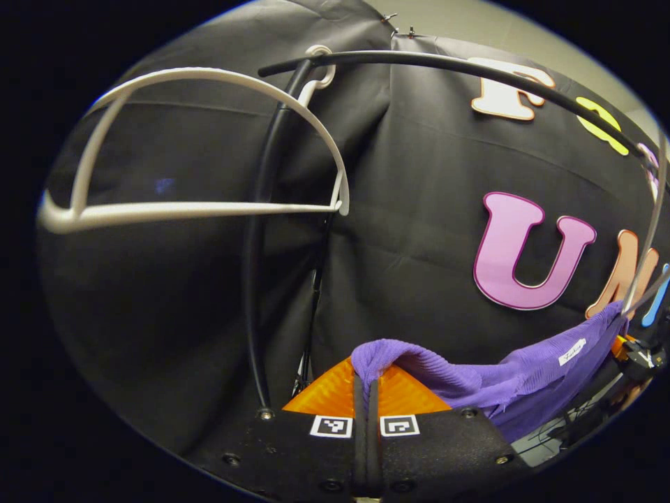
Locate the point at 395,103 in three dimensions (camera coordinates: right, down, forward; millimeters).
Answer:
(138, -442, 445)

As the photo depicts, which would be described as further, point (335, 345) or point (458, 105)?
point (335, 345)

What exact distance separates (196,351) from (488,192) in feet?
2.271

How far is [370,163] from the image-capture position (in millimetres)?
485

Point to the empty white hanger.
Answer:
[199, 140]

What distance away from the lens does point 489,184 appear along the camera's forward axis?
0.394 m

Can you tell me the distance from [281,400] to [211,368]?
1.074 feet

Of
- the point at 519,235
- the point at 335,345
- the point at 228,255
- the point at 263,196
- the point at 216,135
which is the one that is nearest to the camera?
the point at 263,196

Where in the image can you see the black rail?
(450,66)

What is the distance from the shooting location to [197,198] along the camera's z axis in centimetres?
22.0

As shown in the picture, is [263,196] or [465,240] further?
[465,240]

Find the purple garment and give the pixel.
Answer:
(520, 381)

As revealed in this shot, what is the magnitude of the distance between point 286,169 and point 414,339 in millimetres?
518

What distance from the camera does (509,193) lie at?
0.373 m

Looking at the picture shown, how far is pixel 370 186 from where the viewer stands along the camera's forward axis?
49.6 cm

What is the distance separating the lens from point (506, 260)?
1.303 feet

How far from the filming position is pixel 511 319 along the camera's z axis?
39.1 cm

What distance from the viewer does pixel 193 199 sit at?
8.52 inches

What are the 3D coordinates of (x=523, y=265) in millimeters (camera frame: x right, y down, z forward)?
(431, 36, 378)

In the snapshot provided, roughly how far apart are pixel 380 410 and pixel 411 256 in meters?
0.449
